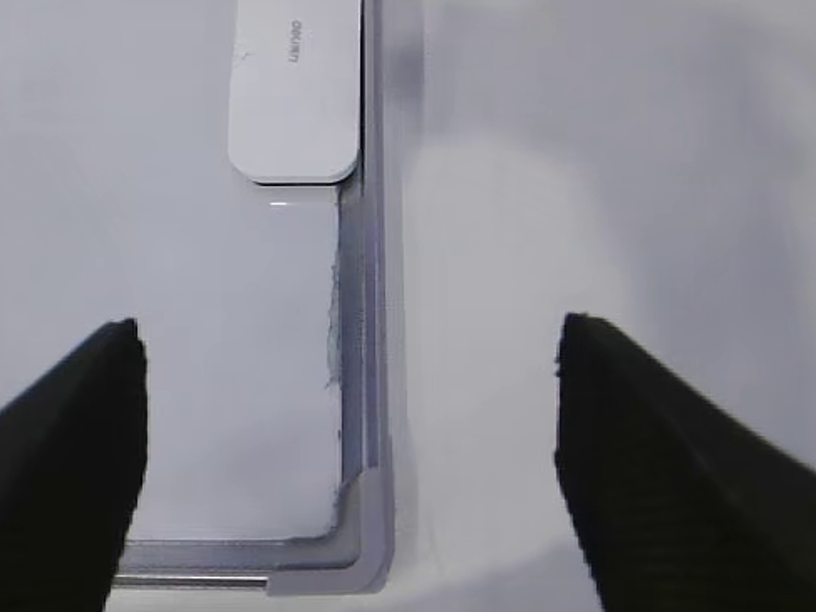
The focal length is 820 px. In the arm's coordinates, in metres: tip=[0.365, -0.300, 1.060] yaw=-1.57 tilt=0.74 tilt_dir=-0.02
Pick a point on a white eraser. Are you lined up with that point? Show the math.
White eraser: pixel (294, 88)
Going straight down, the gripper lands at: (329, 435)
Offset right in the picture ≈ -0.016 m
Offset up in the picture ≈ 0.156 m
Picture right, in the arm's axes = (cos(yaw), sin(yaw)) = (cos(-1.57), sin(-1.57)) = (0.001, -1.000)
Picture up, in the arm's axes = (-sin(yaw), cos(yaw)) = (1.000, 0.001)
Move = offset right * picture right + offset up * picture up = -0.016 * (0.001, -1.000) + 0.156 * (1.000, 0.001) = (0.156, 0.016) m
Target = tip + move = (0.365, -0.300) + (0.156, 0.016) = (0.521, -0.284) m
Length of the move = sqrt(0.156^2 + 0.016^2) = 0.157 m
Lined up (within 0.02 m)? 0.157 >= 0.02, so no
